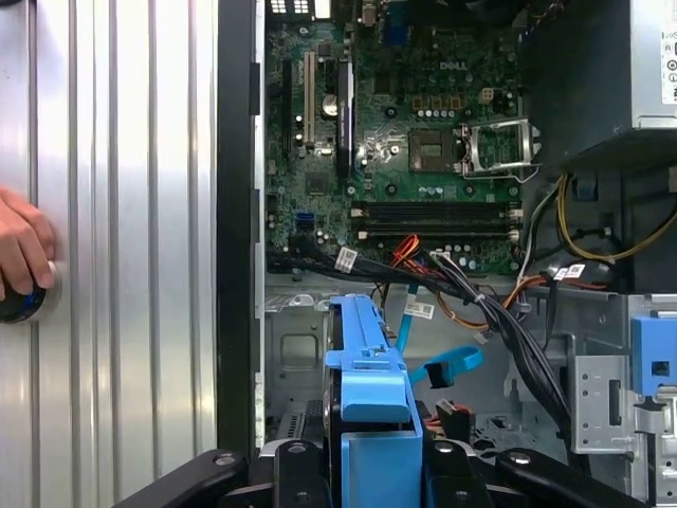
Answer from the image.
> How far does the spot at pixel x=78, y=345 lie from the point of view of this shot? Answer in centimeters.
41.4cm.
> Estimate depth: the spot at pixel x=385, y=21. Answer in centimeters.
39.2cm.
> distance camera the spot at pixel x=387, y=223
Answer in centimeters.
39.3cm.
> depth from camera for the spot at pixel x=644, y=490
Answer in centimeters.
26.2cm.
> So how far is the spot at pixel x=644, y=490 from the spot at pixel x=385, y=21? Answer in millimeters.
418mm.
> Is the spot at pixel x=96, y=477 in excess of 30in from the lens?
No.
